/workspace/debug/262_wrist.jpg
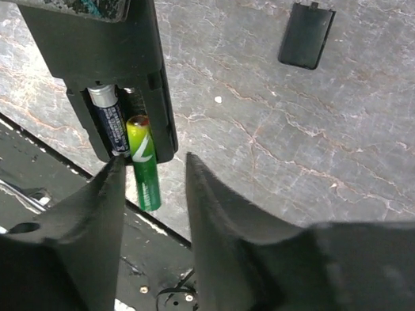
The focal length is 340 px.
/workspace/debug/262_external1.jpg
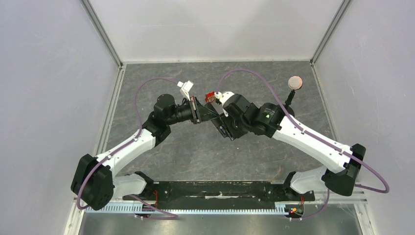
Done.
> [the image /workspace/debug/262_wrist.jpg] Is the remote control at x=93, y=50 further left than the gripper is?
yes
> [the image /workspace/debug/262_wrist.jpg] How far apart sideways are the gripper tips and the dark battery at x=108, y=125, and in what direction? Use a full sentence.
The horizontal offset in the image from the tool tip to the dark battery at x=108, y=125 is 1.8 cm to the left.
